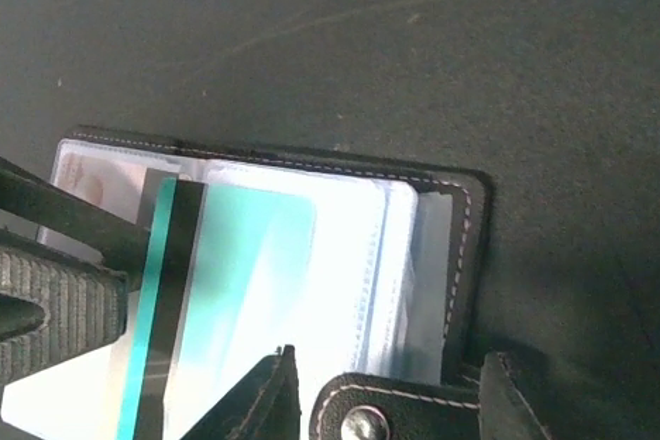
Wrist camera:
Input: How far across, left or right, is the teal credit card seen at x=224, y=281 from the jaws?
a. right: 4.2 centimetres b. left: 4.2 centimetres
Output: b.
